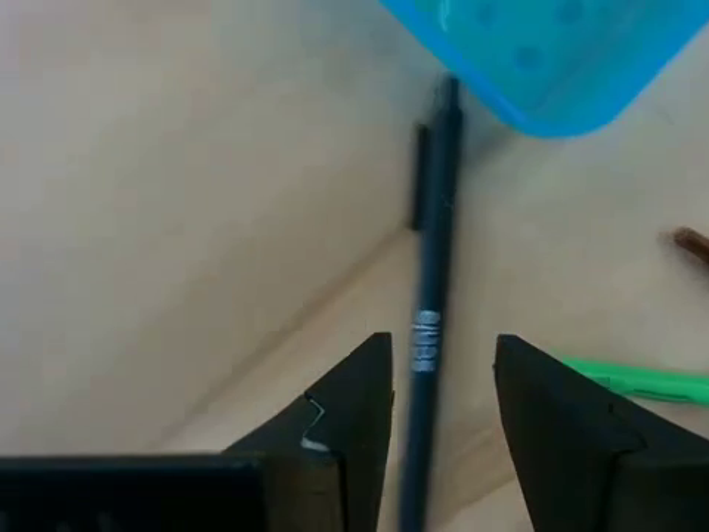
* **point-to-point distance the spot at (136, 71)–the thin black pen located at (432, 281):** 104 mm
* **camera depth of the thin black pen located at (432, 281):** 144 mm
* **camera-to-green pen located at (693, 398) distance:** 142 mm
